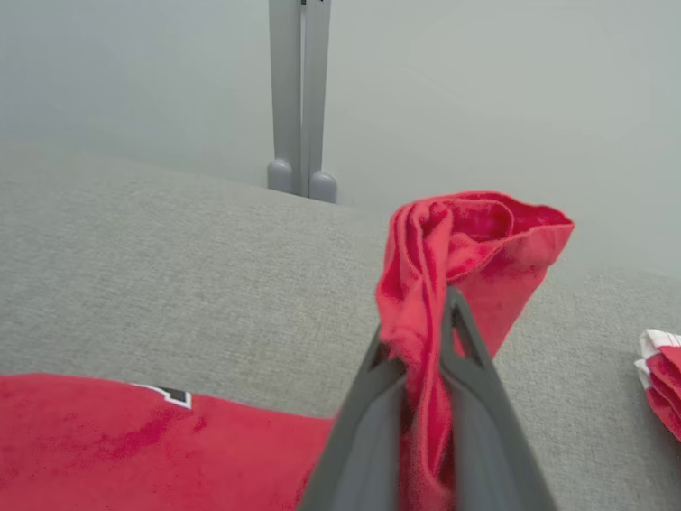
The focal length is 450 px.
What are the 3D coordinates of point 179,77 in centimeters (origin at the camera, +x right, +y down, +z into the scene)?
(-22.8, -25.6, 68.2)

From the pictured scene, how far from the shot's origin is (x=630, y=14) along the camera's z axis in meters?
0.470

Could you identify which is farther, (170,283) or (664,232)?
(664,232)

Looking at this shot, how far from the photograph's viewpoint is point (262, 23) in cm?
60.3

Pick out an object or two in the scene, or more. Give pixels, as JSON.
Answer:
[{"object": "red cloth", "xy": [463, 249]}]

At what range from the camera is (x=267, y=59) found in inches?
24.83

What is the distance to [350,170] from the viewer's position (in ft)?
2.274

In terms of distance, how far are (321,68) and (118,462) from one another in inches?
21.40

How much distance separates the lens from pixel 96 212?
347 millimetres

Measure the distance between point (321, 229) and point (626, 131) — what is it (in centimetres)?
45.5

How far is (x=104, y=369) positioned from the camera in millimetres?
240

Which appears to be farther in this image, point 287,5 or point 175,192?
point 287,5

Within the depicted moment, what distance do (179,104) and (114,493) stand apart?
25.11 inches

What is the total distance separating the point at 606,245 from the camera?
2.132 feet

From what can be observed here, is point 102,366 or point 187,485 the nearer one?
point 187,485

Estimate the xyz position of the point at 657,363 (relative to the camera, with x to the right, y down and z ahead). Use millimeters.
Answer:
(187, 64, 238)

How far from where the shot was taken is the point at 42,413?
0.193 metres

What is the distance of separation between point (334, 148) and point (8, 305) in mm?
483
